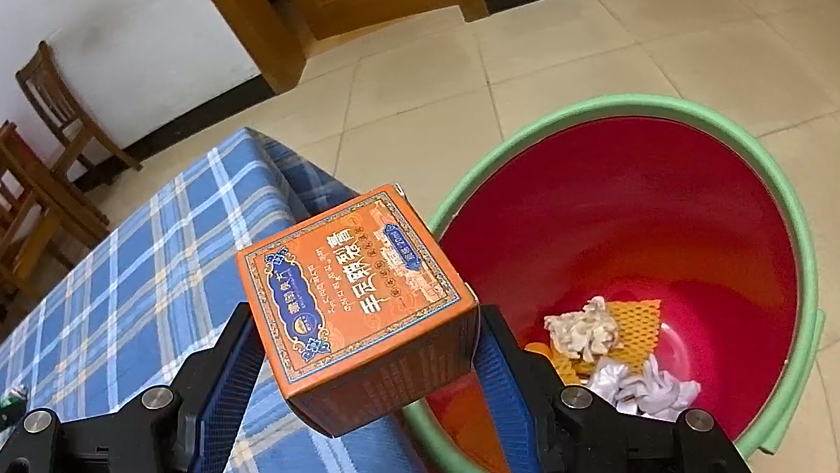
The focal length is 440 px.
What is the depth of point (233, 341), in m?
0.09
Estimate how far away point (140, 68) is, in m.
1.82
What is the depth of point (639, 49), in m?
1.06
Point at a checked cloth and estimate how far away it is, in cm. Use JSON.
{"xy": [156, 282], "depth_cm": 32.9}
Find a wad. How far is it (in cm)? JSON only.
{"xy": [582, 326], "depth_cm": 36.9}
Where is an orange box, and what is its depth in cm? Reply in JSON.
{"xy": [361, 301], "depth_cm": 9.7}
